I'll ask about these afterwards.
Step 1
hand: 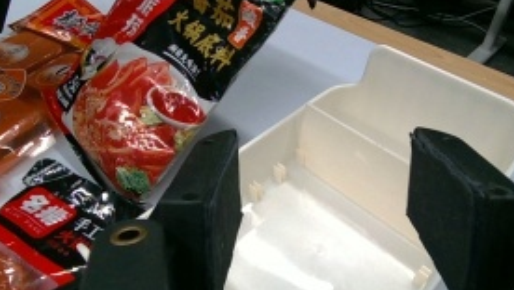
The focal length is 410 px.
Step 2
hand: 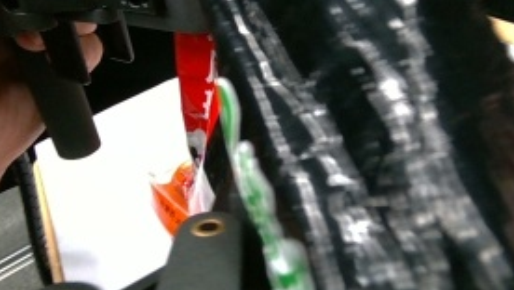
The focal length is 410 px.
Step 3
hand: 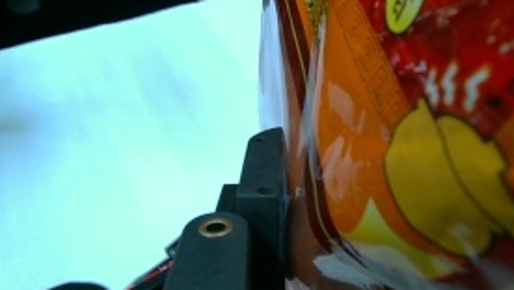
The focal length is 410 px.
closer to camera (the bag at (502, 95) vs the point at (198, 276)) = the bag at (502, 95)
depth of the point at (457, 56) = 0.044m
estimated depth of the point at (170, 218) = 0.387m
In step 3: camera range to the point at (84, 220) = 0.388m
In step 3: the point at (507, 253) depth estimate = 0.041m
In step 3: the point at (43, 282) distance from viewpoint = 0.352m
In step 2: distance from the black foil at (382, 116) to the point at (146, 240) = 0.326m
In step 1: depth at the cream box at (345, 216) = 0.287m
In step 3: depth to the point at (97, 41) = 0.560m
